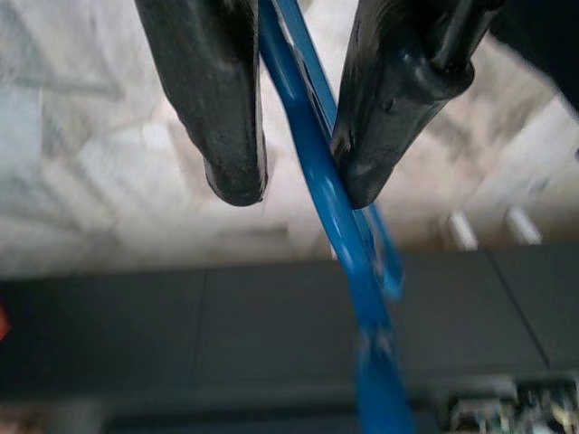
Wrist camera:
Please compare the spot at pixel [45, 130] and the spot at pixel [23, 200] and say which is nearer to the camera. spot at pixel [45, 130]
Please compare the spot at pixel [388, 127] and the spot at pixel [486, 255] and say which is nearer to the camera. spot at pixel [388, 127]
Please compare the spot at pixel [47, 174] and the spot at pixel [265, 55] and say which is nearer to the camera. spot at pixel [265, 55]
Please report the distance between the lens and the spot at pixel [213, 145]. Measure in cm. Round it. 7
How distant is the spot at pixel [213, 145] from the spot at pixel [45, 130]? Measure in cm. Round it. 106
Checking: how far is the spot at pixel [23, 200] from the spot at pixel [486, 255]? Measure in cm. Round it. 132
